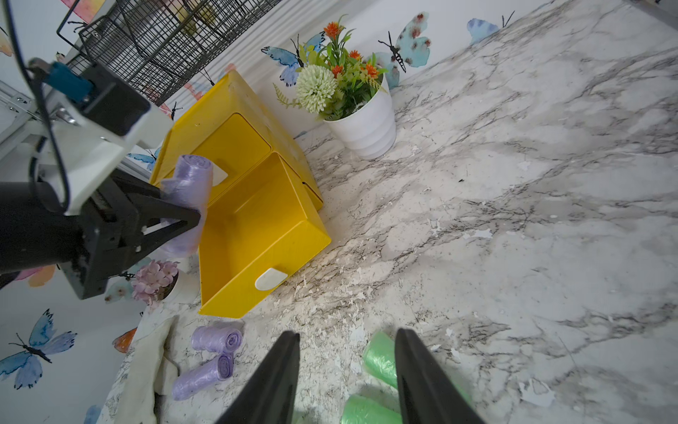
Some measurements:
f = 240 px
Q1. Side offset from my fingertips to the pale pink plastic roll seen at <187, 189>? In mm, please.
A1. Something like 147 mm to the left.

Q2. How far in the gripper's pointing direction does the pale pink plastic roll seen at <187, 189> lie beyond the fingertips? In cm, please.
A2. Roughly 15 cm ahead of the tips.

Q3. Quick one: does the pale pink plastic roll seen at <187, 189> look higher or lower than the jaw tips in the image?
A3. In the image, the pale pink plastic roll seen at <187, 189> appears higher than the jaw tips.

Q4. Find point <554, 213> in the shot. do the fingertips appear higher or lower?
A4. The fingertips are lower in the shot.

